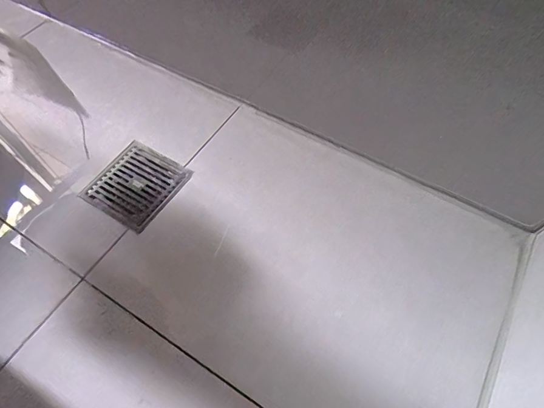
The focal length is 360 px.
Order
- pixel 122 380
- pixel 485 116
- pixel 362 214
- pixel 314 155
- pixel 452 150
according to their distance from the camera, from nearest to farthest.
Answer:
pixel 485 116, pixel 122 380, pixel 452 150, pixel 362 214, pixel 314 155

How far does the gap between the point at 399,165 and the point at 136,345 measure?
0.354 m

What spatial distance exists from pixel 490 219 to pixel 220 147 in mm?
337

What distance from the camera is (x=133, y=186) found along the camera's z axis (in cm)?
44.7

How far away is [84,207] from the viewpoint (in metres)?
0.430

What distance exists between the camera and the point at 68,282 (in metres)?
0.384

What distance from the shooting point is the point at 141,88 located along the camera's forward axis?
1.768ft

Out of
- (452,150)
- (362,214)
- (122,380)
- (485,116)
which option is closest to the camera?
(485,116)

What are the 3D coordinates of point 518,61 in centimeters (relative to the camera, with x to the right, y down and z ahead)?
(13.7, -8.0, 20.0)

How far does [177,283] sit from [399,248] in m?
0.247

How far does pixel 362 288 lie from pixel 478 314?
12.8cm

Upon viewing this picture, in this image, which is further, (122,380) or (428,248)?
(428,248)

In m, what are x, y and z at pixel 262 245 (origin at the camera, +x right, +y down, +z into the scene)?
(-0.011, 0.047, 0.407)

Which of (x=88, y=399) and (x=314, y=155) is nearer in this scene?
(x=88, y=399)

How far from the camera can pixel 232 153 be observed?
461mm

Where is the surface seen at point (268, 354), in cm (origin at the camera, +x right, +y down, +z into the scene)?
(-0.4, 14.6, 35.0)

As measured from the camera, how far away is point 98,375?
34.0 cm

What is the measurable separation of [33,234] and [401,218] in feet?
1.387

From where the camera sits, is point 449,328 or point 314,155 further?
point 314,155

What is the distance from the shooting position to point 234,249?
406mm

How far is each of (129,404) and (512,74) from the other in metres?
0.400

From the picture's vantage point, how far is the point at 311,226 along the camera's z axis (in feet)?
1.375

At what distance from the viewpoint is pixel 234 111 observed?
0.493 meters
